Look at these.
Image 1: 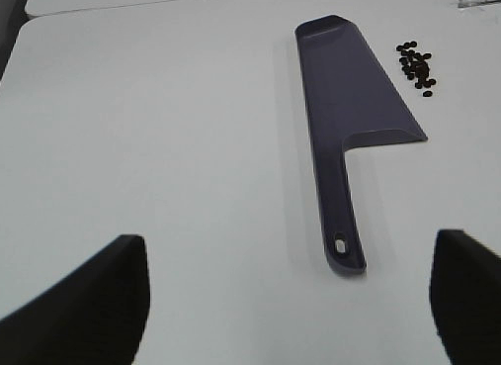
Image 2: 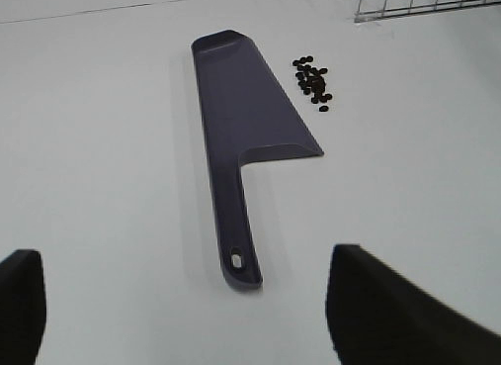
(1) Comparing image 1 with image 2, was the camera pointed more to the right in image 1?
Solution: no
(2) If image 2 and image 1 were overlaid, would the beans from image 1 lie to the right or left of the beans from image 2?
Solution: right
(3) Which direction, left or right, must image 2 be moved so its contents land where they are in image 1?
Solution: right
